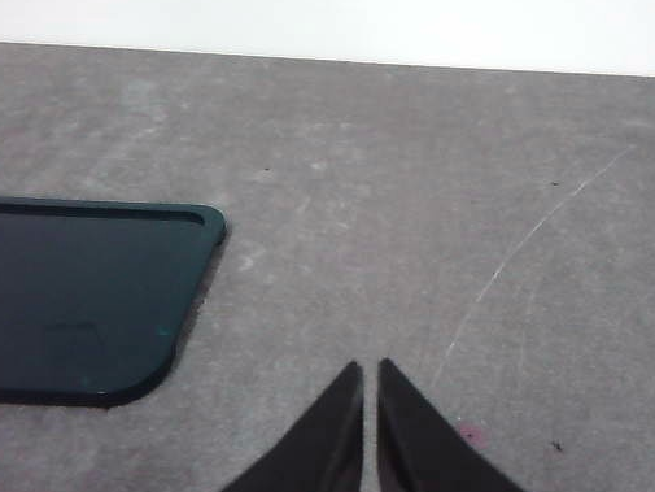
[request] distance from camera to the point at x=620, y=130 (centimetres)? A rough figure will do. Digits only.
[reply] 54
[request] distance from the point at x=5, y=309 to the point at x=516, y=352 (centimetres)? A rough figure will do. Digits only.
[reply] 26
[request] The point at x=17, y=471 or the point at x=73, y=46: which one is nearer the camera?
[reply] point at x=17, y=471
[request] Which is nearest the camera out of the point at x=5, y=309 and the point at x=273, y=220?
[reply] point at x=5, y=309
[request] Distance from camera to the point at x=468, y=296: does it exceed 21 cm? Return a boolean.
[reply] True
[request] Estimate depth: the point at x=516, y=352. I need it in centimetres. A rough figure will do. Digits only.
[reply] 29
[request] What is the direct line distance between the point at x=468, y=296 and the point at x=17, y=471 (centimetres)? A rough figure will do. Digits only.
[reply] 23
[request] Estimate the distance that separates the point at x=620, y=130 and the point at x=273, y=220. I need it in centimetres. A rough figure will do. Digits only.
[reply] 36
